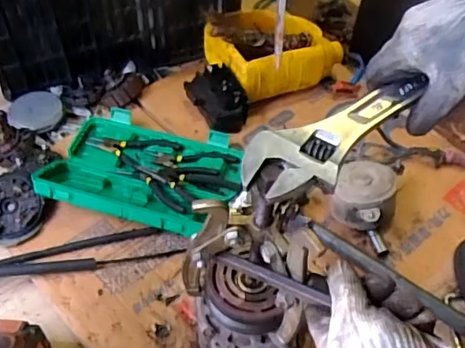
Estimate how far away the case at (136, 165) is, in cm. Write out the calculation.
Opposite edges: (68, 145), (240, 192)
True span ≈ 28.7 cm
Apparent span = √((240 - 68)² + (192 - 145)²) = 178 px
Focal length ≈ 530 px
Distance = focal length · true span / apparent span = 530 · 28.7 / 178 = 85.5 cm
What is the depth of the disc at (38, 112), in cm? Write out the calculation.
Opposite edges: (6, 112), (63, 112)
True span ≈ 10.1 cm
Apparent span = 63 - 6 = 57 px
Distance = focal length · true span / apparent span = 530 · 10.1 / 57 = 93.9 cm
